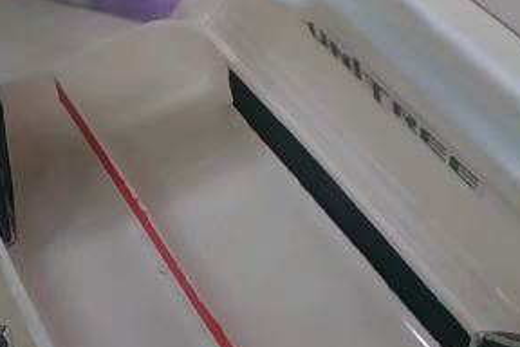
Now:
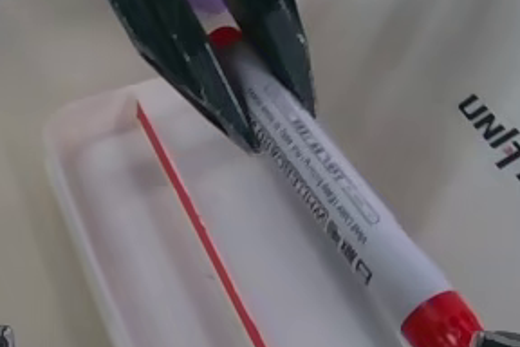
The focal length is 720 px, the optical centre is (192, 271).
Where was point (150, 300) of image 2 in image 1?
[91, 307]
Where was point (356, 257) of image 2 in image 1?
moved
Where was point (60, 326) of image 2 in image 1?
out of view
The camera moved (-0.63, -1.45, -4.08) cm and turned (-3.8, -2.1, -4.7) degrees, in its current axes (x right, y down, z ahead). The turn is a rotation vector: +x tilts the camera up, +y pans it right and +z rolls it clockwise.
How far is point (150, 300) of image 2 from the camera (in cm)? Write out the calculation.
Match in image 1: (91, 307)
Lens distortion: small
Without the rotation = (91, 307) rotated by (3.8, 2.1, 4.7) degrees = (117, 252)
Parallax in y = 252 - 300 = -48 px
Pixels from centre = 252 - 271 = -19 px
Depth = (focal length * move down - pixels from centre * move ahead) / parallax = (720 * (-1.45) - (-19) * (-4.08)) / (-48) = (-1044 - 77.52) / (-48) = -1121.52 / (-48) = 23.4 cm
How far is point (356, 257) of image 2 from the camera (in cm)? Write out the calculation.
Match in image 1: it moved, so can't triangulate
Depth by eye ≈ 15.8 cm
